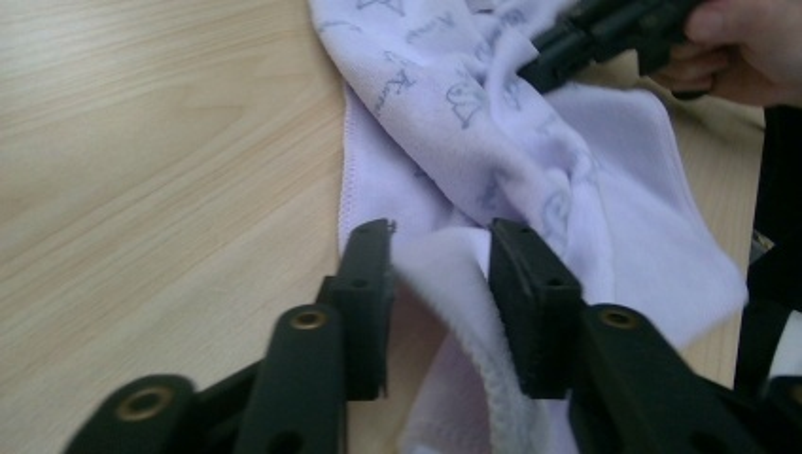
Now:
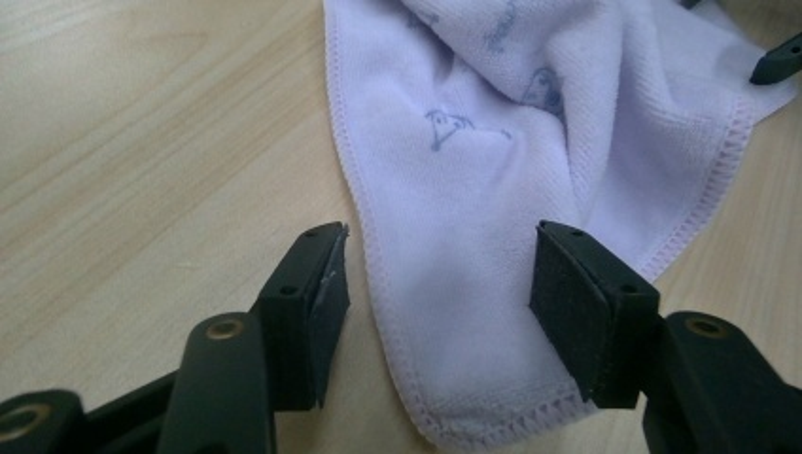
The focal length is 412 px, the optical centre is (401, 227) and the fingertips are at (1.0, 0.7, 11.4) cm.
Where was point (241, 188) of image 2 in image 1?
[263, 232]
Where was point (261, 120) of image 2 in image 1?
[283, 179]
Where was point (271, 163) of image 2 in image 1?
[288, 214]
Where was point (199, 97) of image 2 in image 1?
[235, 157]
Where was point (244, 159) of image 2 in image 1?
[267, 209]
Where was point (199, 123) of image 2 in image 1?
[234, 177]
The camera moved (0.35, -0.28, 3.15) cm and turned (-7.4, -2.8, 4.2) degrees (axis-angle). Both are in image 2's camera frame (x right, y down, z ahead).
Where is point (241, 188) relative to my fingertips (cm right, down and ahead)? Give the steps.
In image 1: (263, 232)
Lens distortion: small
With the camera's turn undone = (263, 232) rotated by (7.4, 2.8, -4.2) degrees = (283, 188)
Disparity in x = 283 − 241 = 42 px
Pixels from centre = 283 − 401 = -118 px
Depth = (focal length × move right − pixels from centre × move ahead) / disparity = (412 × 0.35 − (-118) × 3.15) / 42 = (144.2 − (-371.7)) / 42 = 515.9 / 42 = 12.3 cm
Right of the camera = (x − centre x) × depth / focal length = (241 − 401) × 12.3 / 412 = -4.8 cm
Down from the camera = (y − centre y) × depth / focal length = (188 − 227) × 12.3 / 412 = -1.2 cm
From the fingertips = (right, down, depth) − fingertips = (-4.8, -1.2, 12.3) − (1.0, 0.7, 11.4) = (-5.8, -1.9, 0.9) cm
Is that point where the fingertips would close? no
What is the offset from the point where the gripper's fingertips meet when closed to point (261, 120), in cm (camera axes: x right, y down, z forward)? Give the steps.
In image 1: (283, 179)
Lens distortion: small
With the camera's turn undone = (283, 179) rotated by (7.4, 2.8, -4.2) degrees = (297, 133)
Disparity in x = 297 − 261 = 36 px
Pixels from centre = 297 − 401 = -104 px
Depth = (focal length × move right − pixels from centre × move ahead) / disparity = (412 × 0.35 − (-104) × 3.15) / 36 = (144.2 − (-327.6)) / 36 = 471.8 / 36 = 13.1 cm
Right of the camera = (x − centre x) × depth / focal length = (261 − 401) × 13.1 / 412 = -4.5 cm
Down from the camera = (y − centre y) × depth / focal length = (120 − 227) × 13.1 / 412 = -3.4 cm
From the fingertips = (right, down, depth) − fingertips = (-4.5, -3.4, 13.1) − (1.0, 0.7, 11.4) = (-5.5, -4.1, 1.7) cm
Is that point where the fingertips would close? no
